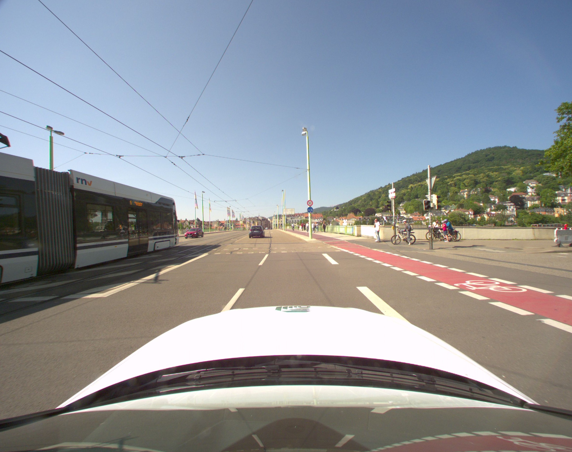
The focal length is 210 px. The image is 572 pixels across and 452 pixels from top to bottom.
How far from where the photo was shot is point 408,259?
9.12 meters

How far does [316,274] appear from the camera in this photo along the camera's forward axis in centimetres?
656

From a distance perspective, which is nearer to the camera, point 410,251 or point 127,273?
point 127,273

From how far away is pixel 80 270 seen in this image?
25.8ft

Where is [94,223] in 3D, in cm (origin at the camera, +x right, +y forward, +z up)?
(-746, 816, 5)

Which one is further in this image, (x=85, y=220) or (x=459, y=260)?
(x=459, y=260)

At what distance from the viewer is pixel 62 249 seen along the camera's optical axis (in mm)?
7097

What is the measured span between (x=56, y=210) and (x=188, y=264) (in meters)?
4.42

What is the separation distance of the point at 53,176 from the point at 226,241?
12747mm

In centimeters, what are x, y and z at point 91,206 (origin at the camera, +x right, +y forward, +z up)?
(-760, 821, 68)

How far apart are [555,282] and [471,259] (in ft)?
11.7

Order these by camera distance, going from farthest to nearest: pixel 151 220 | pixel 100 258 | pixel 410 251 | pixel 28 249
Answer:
pixel 151 220, pixel 410 251, pixel 100 258, pixel 28 249

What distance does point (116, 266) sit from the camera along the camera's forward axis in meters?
8.48

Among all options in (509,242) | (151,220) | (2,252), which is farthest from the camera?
(509,242)

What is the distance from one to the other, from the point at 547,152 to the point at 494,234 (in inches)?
547

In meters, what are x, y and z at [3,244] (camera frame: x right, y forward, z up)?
(-7.57, 5.65, -0.52)

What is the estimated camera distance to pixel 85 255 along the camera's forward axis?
25.9 ft

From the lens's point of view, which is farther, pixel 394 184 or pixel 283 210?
pixel 283 210

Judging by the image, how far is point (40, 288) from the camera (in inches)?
221

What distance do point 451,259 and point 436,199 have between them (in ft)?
15.0

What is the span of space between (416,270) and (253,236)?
22.1 m

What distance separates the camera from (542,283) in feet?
17.7

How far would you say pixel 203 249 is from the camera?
1356 cm
